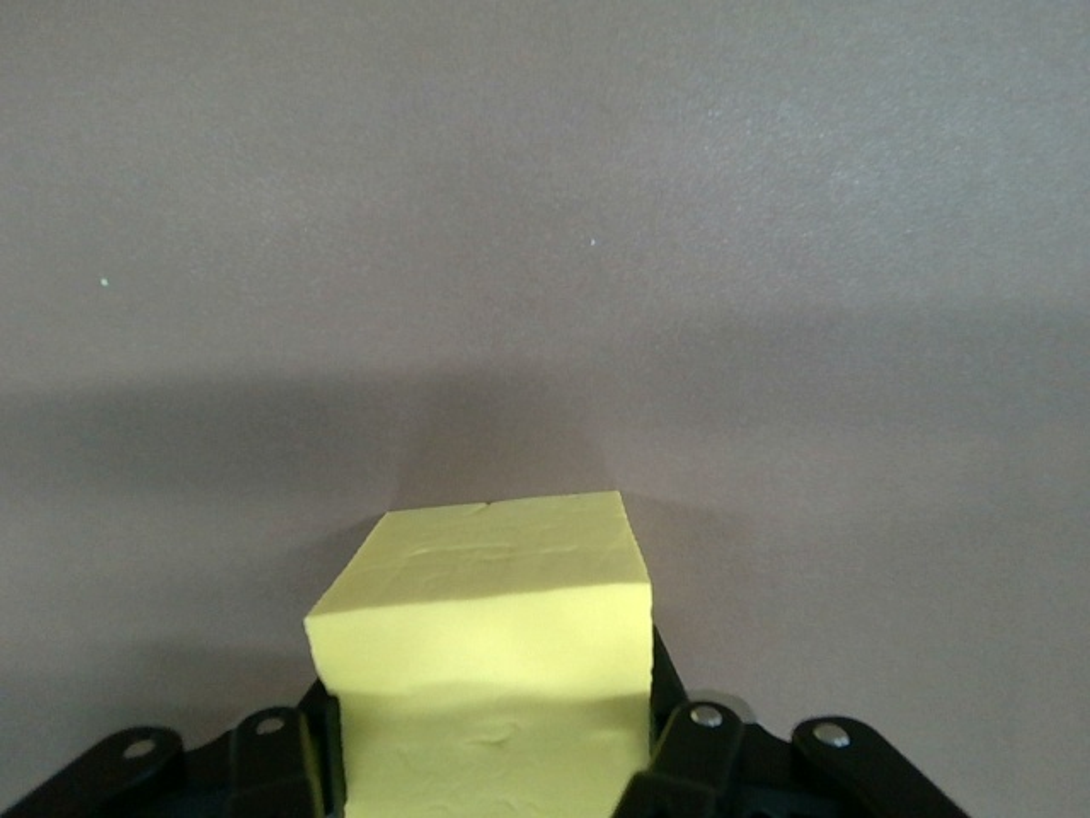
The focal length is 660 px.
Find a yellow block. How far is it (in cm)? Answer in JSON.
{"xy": [482, 631], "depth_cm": 11.5}
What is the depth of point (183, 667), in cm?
18.4
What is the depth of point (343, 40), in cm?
15.6
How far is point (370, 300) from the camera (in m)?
0.166
